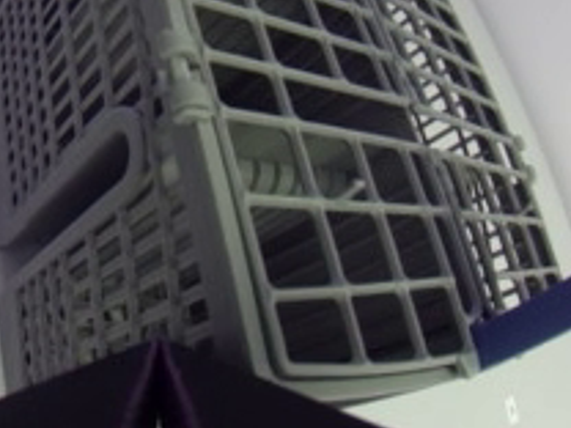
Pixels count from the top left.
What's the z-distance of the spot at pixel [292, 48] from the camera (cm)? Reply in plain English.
It's roughly 15.2 centimetres from the lens.

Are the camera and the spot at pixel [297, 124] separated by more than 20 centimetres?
Nope

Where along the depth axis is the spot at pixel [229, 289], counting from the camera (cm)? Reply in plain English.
Roughly 10.8 centimetres from the viewpoint.

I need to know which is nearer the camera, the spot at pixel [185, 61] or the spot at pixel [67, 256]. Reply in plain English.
The spot at pixel [185, 61] is closest.

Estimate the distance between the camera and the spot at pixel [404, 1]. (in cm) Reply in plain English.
Close to 20.1 centimetres.

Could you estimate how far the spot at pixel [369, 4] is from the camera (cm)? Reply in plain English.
It's 18.1 centimetres away.

